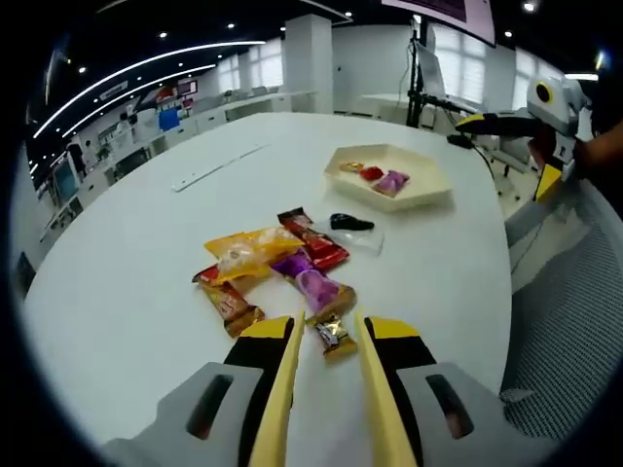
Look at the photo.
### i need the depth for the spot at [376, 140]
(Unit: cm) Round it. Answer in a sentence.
The spot at [376, 140] appears at a camera distance of 52 centimetres.

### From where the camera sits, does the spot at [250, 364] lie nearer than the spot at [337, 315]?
Yep

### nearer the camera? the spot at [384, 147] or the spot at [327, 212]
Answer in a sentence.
Of the two, the spot at [384, 147] and the spot at [327, 212], the one nearest the camera is the spot at [327, 212].

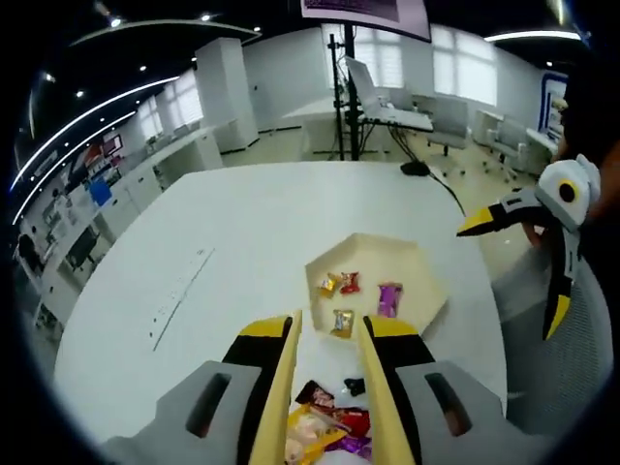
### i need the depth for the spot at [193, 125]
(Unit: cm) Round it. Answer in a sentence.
The spot at [193, 125] appears at a camera distance of 360 centimetres.

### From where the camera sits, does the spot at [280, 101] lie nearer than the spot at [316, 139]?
Nope

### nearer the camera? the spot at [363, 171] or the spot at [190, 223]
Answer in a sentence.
Of the two, the spot at [363, 171] and the spot at [190, 223], the one nearest the camera is the spot at [190, 223].

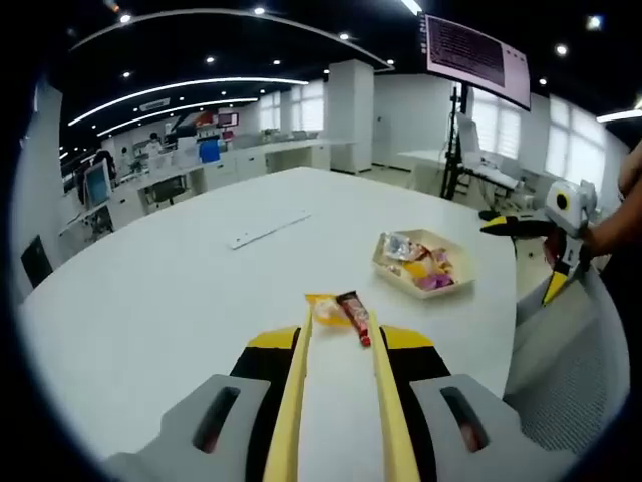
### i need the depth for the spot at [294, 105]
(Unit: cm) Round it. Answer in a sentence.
The spot at [294, 105] appears at a camera distance of 543 centimetres.

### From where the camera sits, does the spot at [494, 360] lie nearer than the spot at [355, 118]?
Yep

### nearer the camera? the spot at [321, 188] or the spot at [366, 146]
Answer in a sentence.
Of the two, the spot at [321, 188] and the spot at [366, 146], the one nearest the camera is the spot at [321, 188].

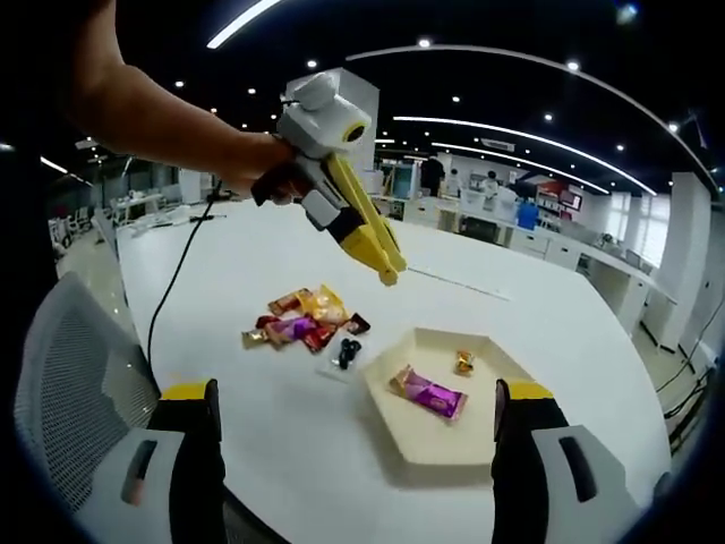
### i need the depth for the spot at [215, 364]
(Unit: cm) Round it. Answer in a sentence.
The spot at [215, 364] appears at a camera distance of 25 centimetres.

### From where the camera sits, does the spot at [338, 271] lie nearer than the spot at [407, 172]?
Yep

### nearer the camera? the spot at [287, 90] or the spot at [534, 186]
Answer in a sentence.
Of the two, the spot at [287, 90] and the spot at [534, 186], the one nearest the camera is the spot at [287, 90].

